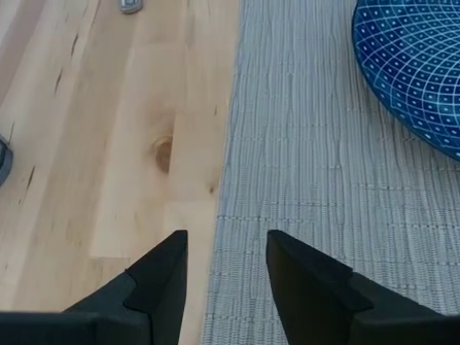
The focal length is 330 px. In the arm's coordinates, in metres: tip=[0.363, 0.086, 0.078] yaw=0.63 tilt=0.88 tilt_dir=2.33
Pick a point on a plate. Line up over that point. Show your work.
Plate: at (439, 47)
Where the gripper would land: (242, 298)
Gap right in the image ≈ 0.141 m
Gap up in the image ≈ 0.151 m
Image right, in the arm's axes = (cos(yaw), sin(yaw)) = (cos(0.63), sin(0.63)) = (0.808, 0.589)
Image up, in the arm's axes = (-sin(yaw), cos(yaw)) = (-0.589, 0.808)
Move = gap right · image right + gap up · image up = 0.141 · (0.808, 0.589) + 0.151 · (-0.589, 0.808) = (0.025, 0.205) m
Target = tip + move = (0.363, 0.086) + (0.025, 0.205) = (0.388, 0.291) m
Distance to move = √(0.025² + 0.205²) = 0.207 m
Lined up before moving (within 0.02 m)? 0.207 ≥ 0.02, so no
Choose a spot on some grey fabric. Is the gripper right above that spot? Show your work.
Grey fabric: at (334, 179)
Where the gripper would land: (242, 298)
Gap right in the image ≈ 0.059 m
Gap up in the image ≈ 0.066 m
Image right, in the arm's axes = (cos(yaw), sin(yaw)) = (cos(0.63), sin(0.63)) = (0.808, 0.589)
Image up, in the arm's axes = (-sin(yaw), cos(yaw)) = (-0.589, 0.808)
Move = gap right · image right + gap up · image up = 0.059 · (0.808, 0.589) + 0.066 · (-0.589, 0.808) = (0.009, 0.088) m
Target = tip + move = (0.363, 0.086) + (0.009, 0.088) = (0.372, 0.174) m
Distance to move = √(0.009² + 0.088²) = 0.088 m
Lined up (within 0.02 m)? 0.088 ≥ 0.02, so no
